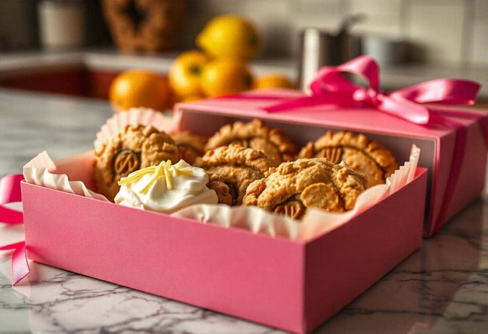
Question: What is the longest measurement of the golden brown cookie near [307, 188]?
Answer: 0.068 m

